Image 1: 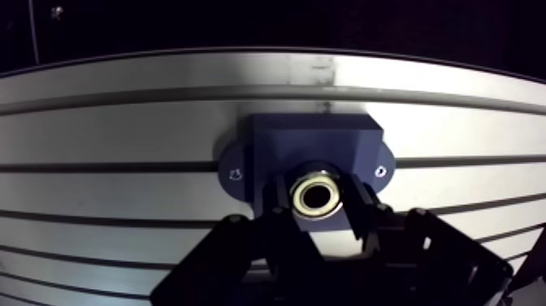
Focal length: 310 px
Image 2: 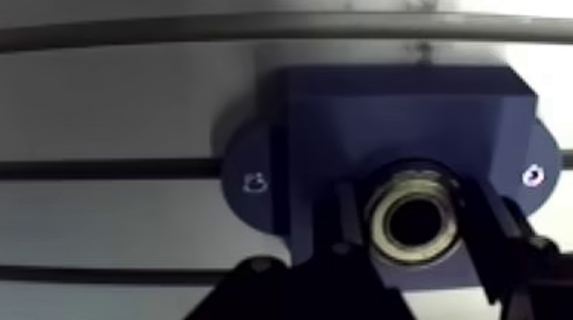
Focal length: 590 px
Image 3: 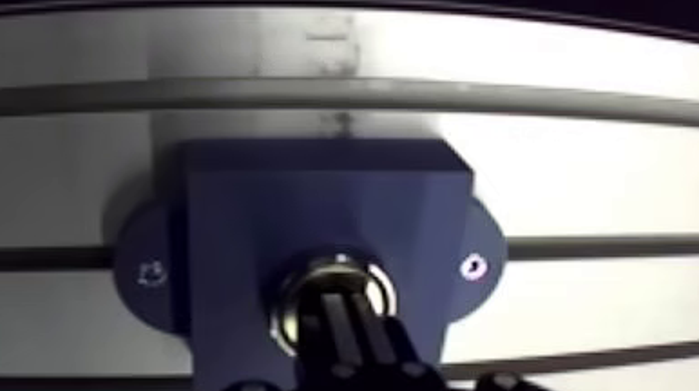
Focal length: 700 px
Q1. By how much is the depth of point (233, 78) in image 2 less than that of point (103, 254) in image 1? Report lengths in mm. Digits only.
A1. 54

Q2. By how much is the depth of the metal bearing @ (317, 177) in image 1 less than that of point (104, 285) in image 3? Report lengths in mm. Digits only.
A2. 30

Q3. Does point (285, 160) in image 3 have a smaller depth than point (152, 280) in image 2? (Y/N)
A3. Y

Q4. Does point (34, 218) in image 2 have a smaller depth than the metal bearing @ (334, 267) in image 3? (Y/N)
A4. N

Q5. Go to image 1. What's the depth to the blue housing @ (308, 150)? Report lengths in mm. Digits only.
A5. 175

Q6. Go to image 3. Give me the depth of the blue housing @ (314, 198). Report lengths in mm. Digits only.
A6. 176

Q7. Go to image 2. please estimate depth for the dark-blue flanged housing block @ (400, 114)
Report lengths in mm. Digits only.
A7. 168

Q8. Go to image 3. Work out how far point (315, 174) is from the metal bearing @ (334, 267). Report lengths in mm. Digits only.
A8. 24

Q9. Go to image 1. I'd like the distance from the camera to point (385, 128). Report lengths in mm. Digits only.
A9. 196

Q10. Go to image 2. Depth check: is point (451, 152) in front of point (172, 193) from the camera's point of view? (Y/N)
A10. Y

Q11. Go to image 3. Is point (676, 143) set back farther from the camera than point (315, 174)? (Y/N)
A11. Y

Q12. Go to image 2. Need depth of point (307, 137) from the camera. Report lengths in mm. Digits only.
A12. 172

